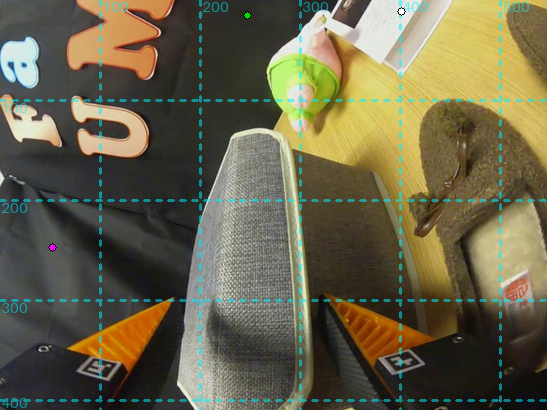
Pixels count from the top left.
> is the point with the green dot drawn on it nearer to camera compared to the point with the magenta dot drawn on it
yes
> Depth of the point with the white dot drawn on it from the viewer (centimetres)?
19.7 centimetres
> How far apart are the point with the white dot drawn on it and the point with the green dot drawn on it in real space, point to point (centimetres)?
45.0 centimetres
